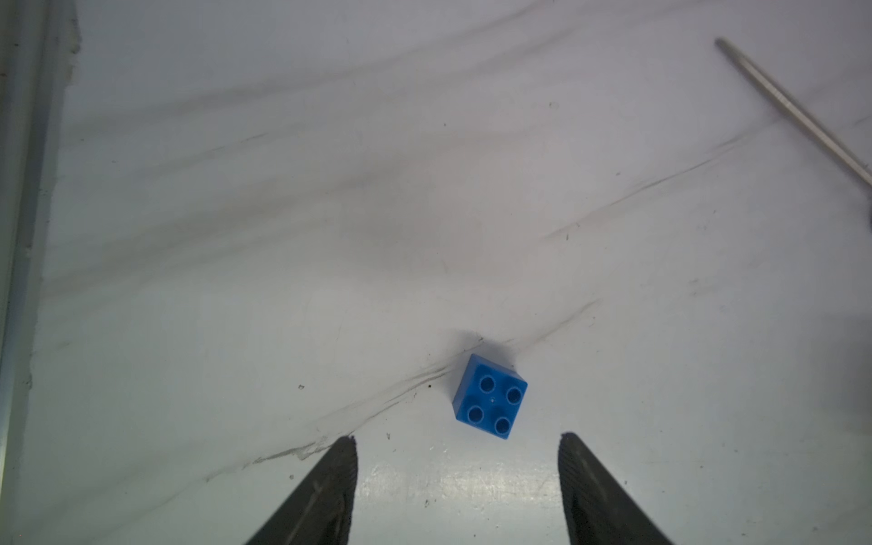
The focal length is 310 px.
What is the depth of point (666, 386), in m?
0.199
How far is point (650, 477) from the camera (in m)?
0.198
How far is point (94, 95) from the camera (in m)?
0.153
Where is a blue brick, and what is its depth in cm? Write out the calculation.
Pixel: (492, 390)
Edges: (459, 384), (519, 408)
Size in the image = √((519 - 459)² + (408 - 384)²) = 65 px
Real size ≈ 3.4 cm
Depth = focal length × real size / size in the image = 310 × 3.4 / 65 = 16.2 cm
